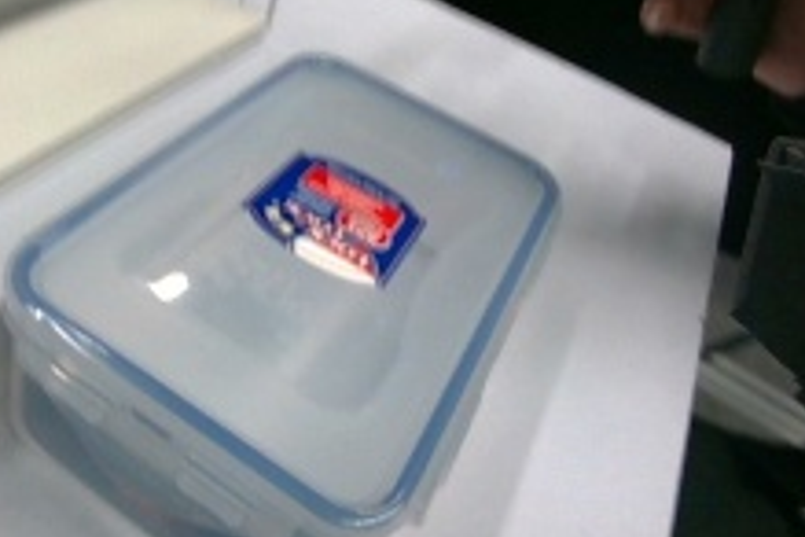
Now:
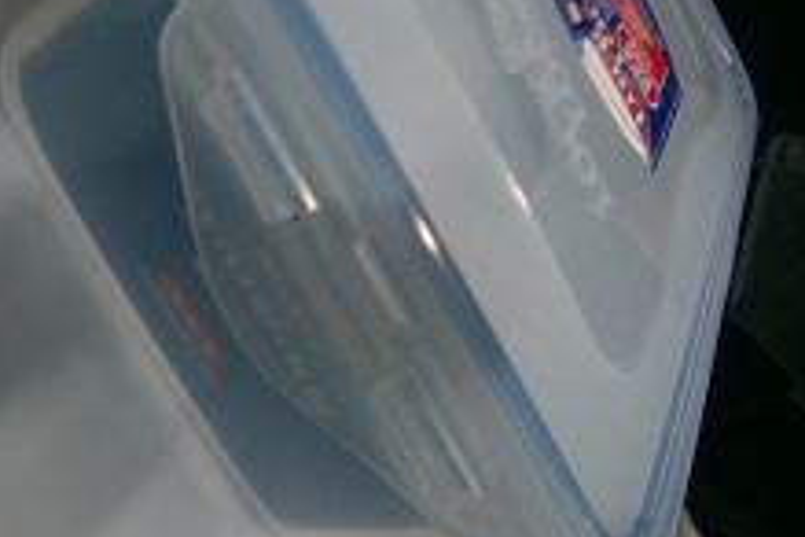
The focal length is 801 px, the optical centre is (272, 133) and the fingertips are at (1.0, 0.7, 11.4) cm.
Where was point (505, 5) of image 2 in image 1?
[216, 255]
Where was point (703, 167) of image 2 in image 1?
[460, 260]
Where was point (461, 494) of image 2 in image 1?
[251, 519]
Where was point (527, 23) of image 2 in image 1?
[237, 256]
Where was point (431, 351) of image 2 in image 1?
[187, 447]
